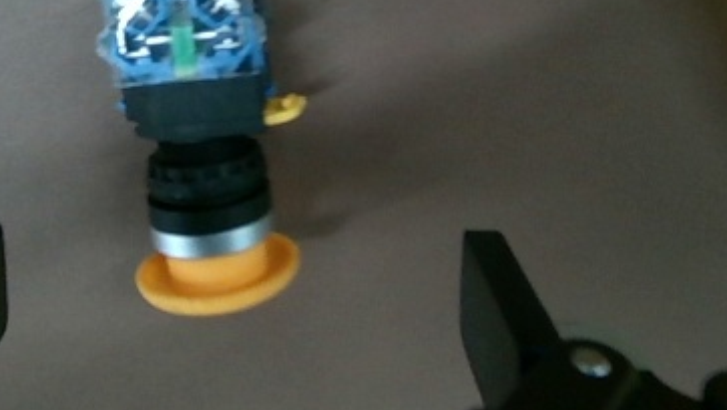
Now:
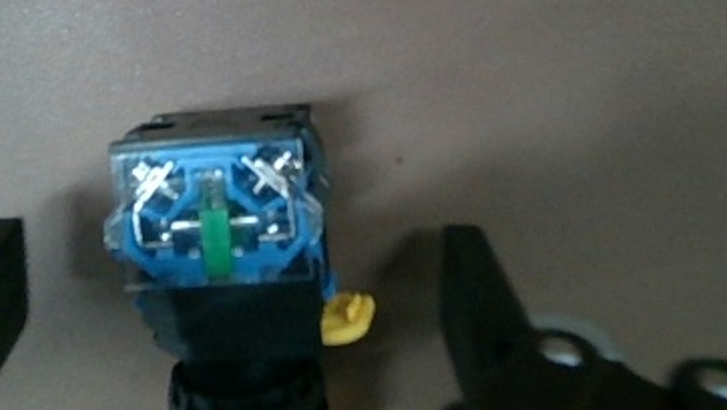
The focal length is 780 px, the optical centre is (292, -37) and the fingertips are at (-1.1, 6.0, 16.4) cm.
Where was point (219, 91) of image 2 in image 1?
out of view
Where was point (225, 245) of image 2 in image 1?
[190, 52]
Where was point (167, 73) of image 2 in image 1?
out of view
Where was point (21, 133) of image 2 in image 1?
out of view
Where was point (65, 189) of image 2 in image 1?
[56, 29]
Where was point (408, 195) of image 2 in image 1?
[333, 32]
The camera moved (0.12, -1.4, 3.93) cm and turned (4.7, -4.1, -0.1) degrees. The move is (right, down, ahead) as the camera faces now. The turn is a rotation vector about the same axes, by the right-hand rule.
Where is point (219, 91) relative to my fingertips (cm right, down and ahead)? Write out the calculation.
Same point in image 1: out of view, so can't triangulate
Depth ≈ 15.8 cm
Right of the camera = (x - centre x) × depth / focal length = (219 - 292) × 15.8 / 780 = -1.5 cm
Down from the camera = (y - centre y) × depth / focal length = (91 - (-37)) × 15.8 / 780 = 2.6 cm
From the fingertips = (right, down, depth) - fingertips = (-1.5, 2.6, 15.8) - (-1.1, 6.0, 16.4) = (-0.4, -3.4, -0.6) cm
Between the fingers? no
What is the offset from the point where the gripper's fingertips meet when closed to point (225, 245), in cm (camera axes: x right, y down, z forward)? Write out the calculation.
Same point in image 1: (190, 52)
Lens distortion: small
Corrected for the turn = (190, 52) rotated by (-4.7, 4.1, 0.1) degrees = (245, 117)
Disparity in y = 117 - 245 = -128 px
Pixels from centre = 117 - (-37) = 154 px
Depth = (focal length × move down - pixels from centre × move ahead) / disparity = (780 × (-1.4) - 154 × 3.93) / (-128) = (-1092 - 605.22) / (-128) = -1697.22 / (-128) = 13.3 cm
Right of the camera = (x - centre x) × depth / focal length = (225 - 292) × 13.3 / 780 = -1.1 cm
Down from the camera = (y - centre y) × depth / focal length = (245 - (-37)) × 13.3 / 780 = 4.8 cm
From the fingertips = (right, down, depth) - fingertips = (-1.1, 4.8, 13.3) - (-1.1, 6.0, 16.4) = (0.0, -1.2, -3.1) cm
Between the fingers? maybe
